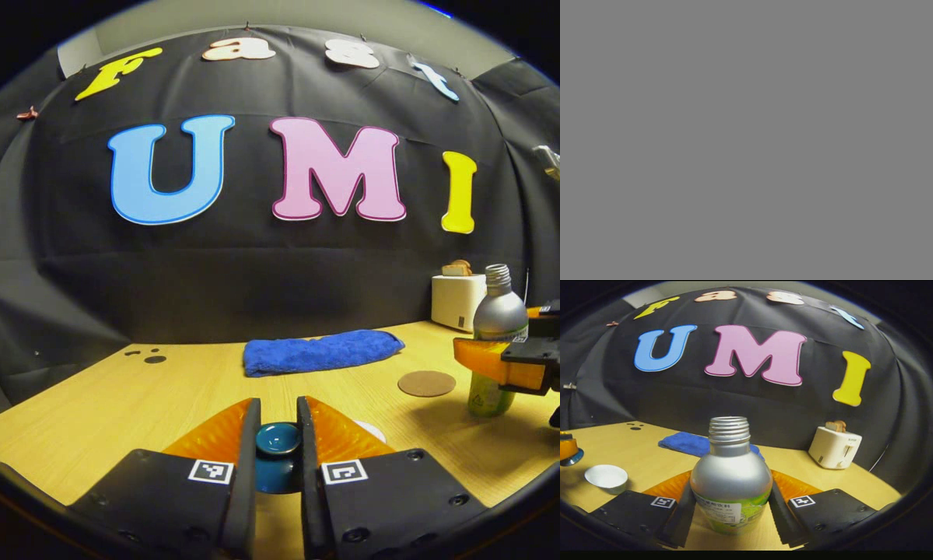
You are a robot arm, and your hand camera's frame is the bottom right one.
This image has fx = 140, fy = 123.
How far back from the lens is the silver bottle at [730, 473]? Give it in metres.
0.08 m
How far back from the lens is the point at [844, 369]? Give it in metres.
0.47 m
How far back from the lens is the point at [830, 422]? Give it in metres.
0.52 m
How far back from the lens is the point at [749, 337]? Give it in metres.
0.45 m
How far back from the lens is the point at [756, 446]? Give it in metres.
0.61 m
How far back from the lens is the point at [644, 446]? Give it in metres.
0.36 m
